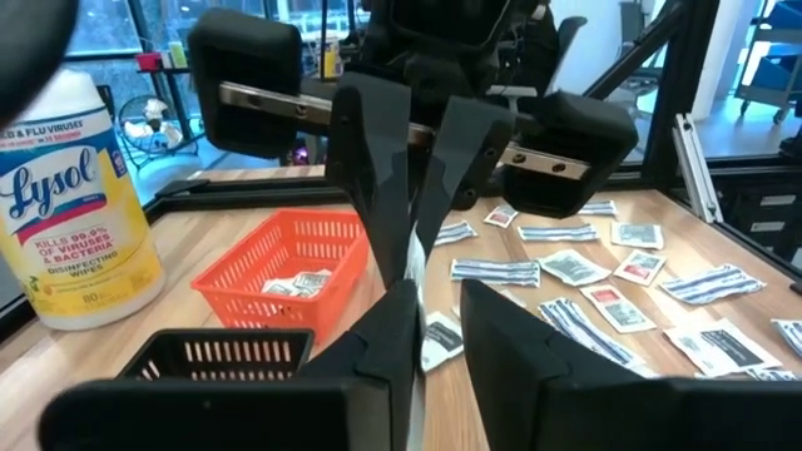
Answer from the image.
claw alignment to the black basket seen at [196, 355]:
15.4 centimetres left, then 12.1 centimetres down
the black basket along-axis distance ahead of gripper:
13.5 centimetres
